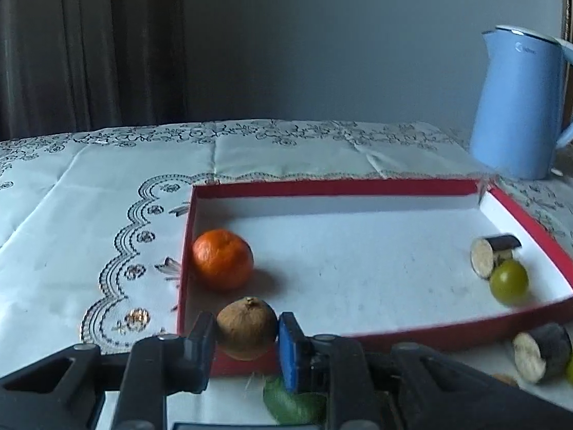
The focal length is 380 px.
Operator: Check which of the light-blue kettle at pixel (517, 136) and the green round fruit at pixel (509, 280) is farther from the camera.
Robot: It would be the light-blue kettle.
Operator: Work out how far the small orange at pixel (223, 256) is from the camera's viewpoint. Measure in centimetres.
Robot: Roughly 25.5 centimetres from the viewpoint.
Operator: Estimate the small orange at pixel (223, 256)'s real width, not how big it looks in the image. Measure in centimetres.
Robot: Close to 4.1 centimetres.
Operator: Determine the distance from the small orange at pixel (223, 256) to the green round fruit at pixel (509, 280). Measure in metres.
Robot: That's roughly 0.214 metres.
